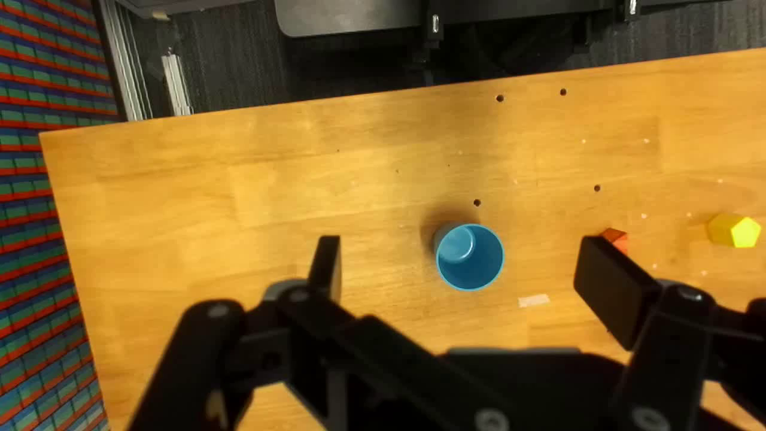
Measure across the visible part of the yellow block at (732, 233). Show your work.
Actual size ≈ 4.3 cm
Edge pixels: (730, 245), (736, 214)
Size in pixels = √((736 − 730)² + (245 − 214)²) = 32 px
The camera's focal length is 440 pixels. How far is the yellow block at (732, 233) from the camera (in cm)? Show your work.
Distance from the camera = focal length × actual size ÷ size in pixels = 440 × 4.3 ÷ 32 = 59.1 cm
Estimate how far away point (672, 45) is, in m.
1.297
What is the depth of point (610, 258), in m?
0.141
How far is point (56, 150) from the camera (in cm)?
55.3
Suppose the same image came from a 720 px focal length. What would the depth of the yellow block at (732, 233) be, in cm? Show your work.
Distance from the camera = focal length × actual size ÷ size in pixels = 720 × 4.3 ÷ 32 = 96.8 cm
